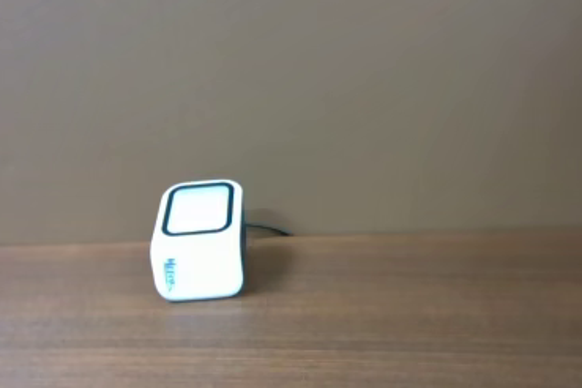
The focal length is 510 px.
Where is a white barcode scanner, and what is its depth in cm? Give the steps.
Location: (199, 237)
Edge pixels: (152, 240), (245, 240)
Apparent size = 245 - 152 = 93 px
Actual size ~ 9.4 cm
Depth = focal length * actual size / apparent size = 510 * 9.4 / 93 = 51.5 cm
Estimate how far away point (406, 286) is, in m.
0.513
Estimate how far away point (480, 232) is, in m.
0.610
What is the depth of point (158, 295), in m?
0.536
